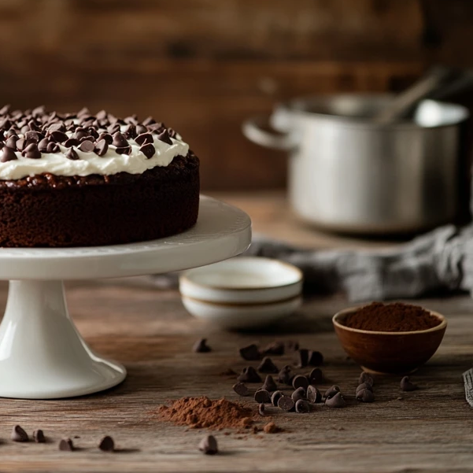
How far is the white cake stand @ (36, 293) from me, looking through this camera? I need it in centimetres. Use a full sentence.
The white cake stand @ (36, 293) is at a depth of 110.9 centimetres.
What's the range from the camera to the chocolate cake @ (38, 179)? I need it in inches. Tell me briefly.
The depth of the chocolate cake @ (38, 179) is 40.2 inches.
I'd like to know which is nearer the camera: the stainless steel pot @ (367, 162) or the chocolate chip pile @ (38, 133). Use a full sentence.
Measured from the camera, the closer of the stainless steel pot @ (367, 162) and the chocolate chip pile @ (38, 133) is the chocolate chip pile.
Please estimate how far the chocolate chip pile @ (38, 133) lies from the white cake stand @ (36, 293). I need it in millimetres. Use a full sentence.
In the real scene, the chocolate chip pile @ (38, 133) and the white cake stand @ (36, 293) are separated by 121 millimetres, point to point.
